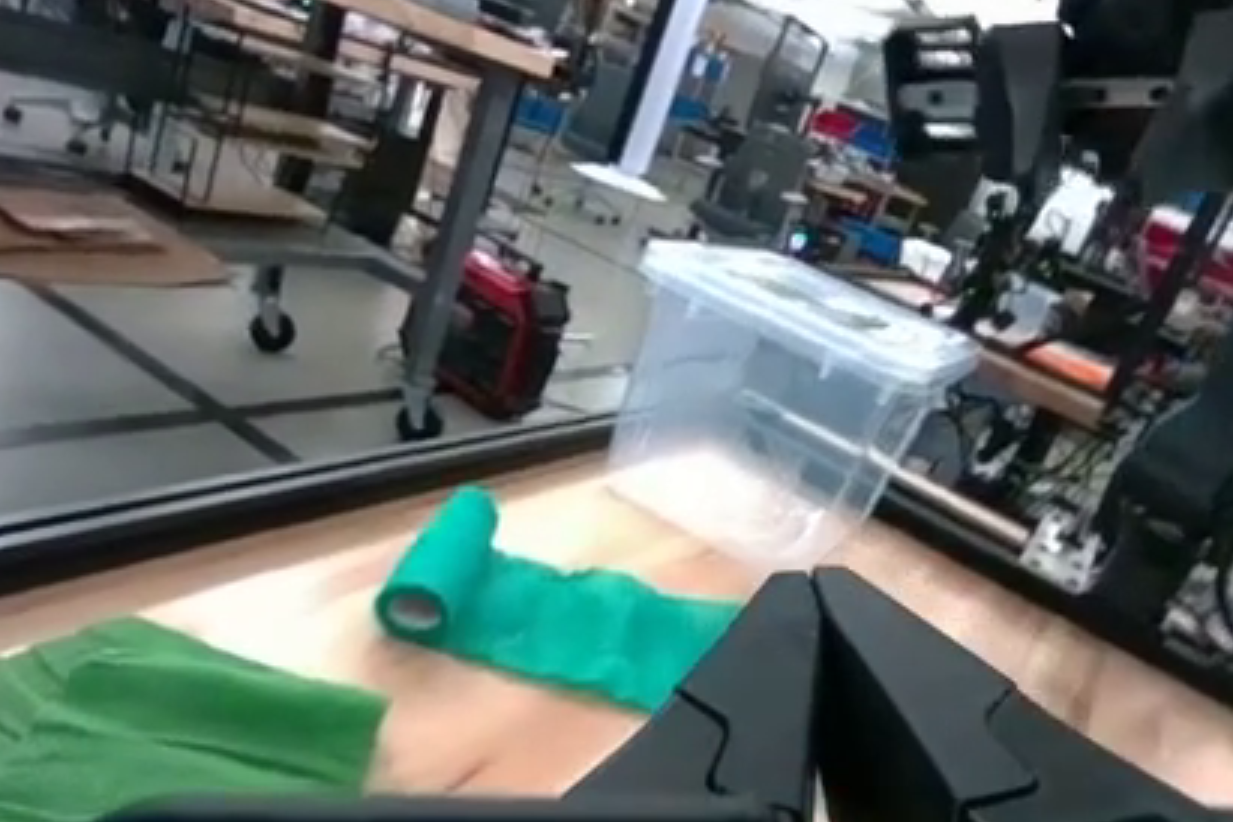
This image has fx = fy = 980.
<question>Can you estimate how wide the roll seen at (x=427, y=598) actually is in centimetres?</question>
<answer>3.4cm</answer>
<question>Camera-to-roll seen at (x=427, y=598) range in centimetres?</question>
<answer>42.5cm</answer>
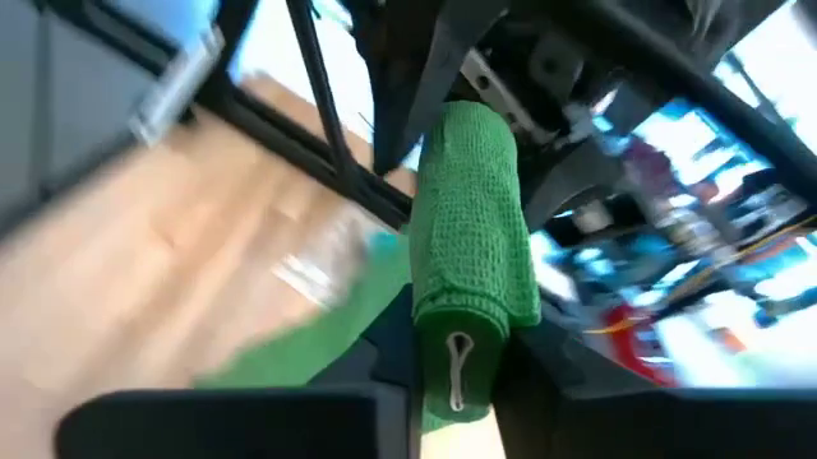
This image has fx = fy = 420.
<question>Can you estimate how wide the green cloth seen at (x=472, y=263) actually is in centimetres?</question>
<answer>2.6cm</answer>
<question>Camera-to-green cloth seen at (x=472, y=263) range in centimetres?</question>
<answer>8.5cm</answer>
